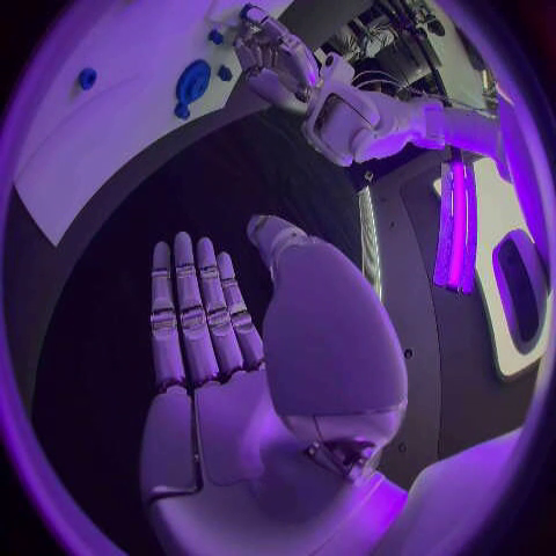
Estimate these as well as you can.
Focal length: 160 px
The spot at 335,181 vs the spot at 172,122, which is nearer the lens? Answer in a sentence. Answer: Weighing the spot at 335,181 against the spot at 172,122 for camera distance, the nearer is the spot at 172,122.
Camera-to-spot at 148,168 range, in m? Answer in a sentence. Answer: Looking through the camera, the spot at 148,168 is about 0.21 m away.
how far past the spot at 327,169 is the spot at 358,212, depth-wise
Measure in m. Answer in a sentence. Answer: Compared with the spot at 327,169, the spot at 358,212 is farther from the lens by 0.56 m.
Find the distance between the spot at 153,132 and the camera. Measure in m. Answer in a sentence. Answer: The photo places the spot at 153,132 at a depth of 0.15 m.
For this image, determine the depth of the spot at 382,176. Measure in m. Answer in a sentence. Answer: Looking through the camera, the spot at 382,176 is about 2.09 m away.
